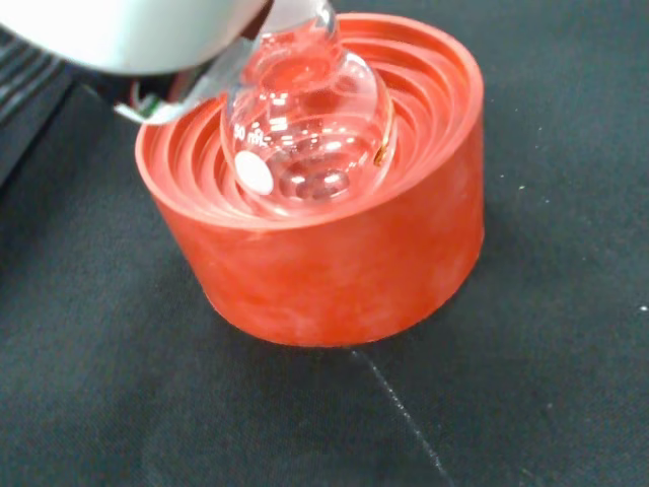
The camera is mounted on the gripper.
Question: Estimate depth: the spot at (114,423). Answer in millimetres. A rough figure will do. Answer in JSON.
Answer: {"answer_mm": 166}

Question: Can you tell how far the spot at (348,68) is from the camera, in millimetres? A rough figure will do. Answer in JSON.
Answer: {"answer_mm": 161}

Question: Which of these is closer to the viewer: the spot at (45,252) or the spot at (167,435)? Answer in JSON.
Answer: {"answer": "spot at (167,435)"}

